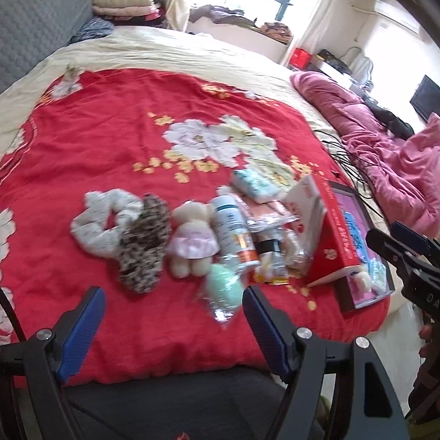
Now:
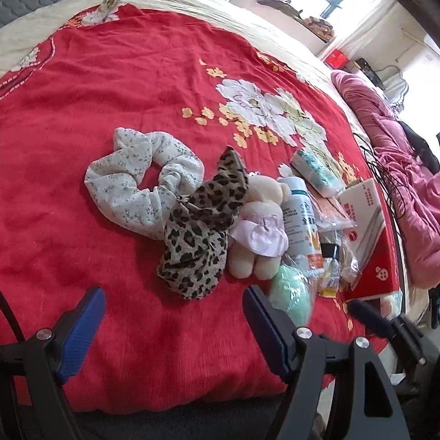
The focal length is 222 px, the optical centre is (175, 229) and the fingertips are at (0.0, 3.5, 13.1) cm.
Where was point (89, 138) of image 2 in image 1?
[70, 201]
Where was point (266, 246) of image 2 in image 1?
[193, 252]
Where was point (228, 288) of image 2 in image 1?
[174, 285]
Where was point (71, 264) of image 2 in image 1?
[69, 282]
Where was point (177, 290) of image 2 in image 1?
[130, 288]
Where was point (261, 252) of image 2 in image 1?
[189, 257]
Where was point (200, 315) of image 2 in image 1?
[154, 305]
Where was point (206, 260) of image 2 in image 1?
[142, 266]
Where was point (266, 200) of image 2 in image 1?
[193, 220]
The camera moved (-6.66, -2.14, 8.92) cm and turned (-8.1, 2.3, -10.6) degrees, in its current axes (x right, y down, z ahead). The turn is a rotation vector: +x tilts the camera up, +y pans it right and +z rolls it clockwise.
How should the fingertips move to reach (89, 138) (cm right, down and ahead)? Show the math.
Same point in image 1: (70, 201)
Lens distortion: too large to triangulate
Depth ≈ 18.5 cm
Right of the camera ≈ -8.2 cm
Down from the camera ≈ -8.7 cm
Offset = (right, down, depth) - fingertips = (-8.2, -8.7, 18.5) - (0.0, 3.5, 13.1) = (-8.2, -12.2, 5.4) cm
If I closed now, would that point be between the fingertips? no
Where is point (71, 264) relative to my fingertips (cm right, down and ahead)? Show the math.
Same point in image 1: (69, 282)
Lens distortion: large, but it mostly cancels out here
Without the rotation = (69, 282) rotated by (8.1, -2.3, 10.6) degrees = (55, 230)
Parallax in y = 230 - 264 = -34 px
Pixels from centre = 230 - 229 = 1 px
Depth = (focal length · move down - pixels from centre · move ahead) / parallax = (222 · (-2.14) - 1 · 8.92) / (-34) = (-475.08 - 8.92) / (-34) = -484 / (-34) = 14.2 cm
Right of the camera ≈ -7.4 cm
Down from the camera ≈ 2.4 cm
Offset = (right, down, depth) - fingertips = (-7.4, 2.4, 14.2) - (0.0, 3.5, 13.1) = (-7.4, -1.1, 1.1) cm
If I closed now, would that point be between the fingertips? no
